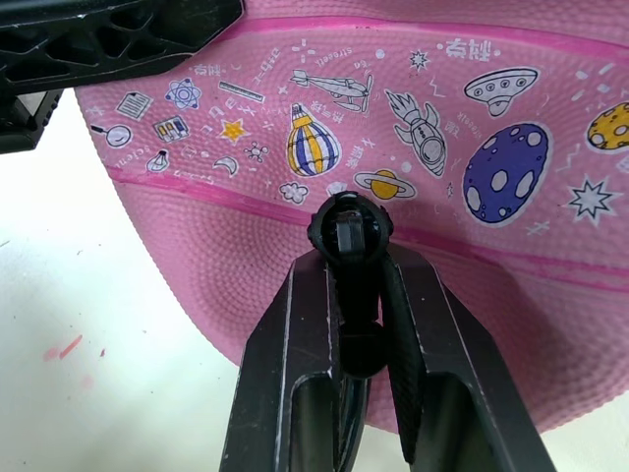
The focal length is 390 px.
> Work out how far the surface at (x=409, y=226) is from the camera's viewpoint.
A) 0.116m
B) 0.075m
A)
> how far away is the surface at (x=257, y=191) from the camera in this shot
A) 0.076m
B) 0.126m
B)
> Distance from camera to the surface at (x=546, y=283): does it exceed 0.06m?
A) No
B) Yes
B)
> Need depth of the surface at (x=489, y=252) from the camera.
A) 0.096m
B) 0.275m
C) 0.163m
A)
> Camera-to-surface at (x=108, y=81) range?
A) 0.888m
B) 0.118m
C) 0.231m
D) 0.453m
B)
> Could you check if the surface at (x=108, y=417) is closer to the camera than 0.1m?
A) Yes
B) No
B)
